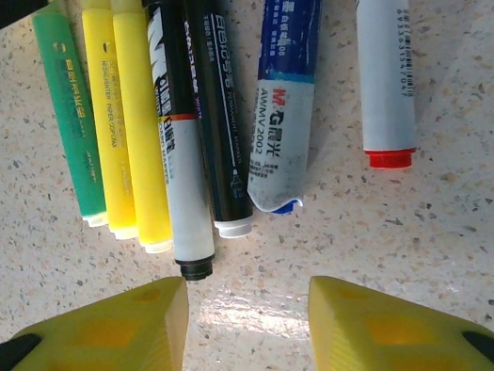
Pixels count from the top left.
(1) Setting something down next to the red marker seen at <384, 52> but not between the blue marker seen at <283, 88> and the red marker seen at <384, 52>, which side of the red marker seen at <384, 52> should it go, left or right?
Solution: right
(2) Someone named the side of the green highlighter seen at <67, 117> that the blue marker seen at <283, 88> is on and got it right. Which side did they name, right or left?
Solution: right
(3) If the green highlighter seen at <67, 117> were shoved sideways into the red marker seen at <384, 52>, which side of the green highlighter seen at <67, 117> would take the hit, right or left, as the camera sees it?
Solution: right
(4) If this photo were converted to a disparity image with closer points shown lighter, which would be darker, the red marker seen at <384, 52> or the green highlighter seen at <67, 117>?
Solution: the green highlighter
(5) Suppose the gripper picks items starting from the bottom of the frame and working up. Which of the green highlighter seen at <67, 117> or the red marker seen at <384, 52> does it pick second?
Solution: the red marker
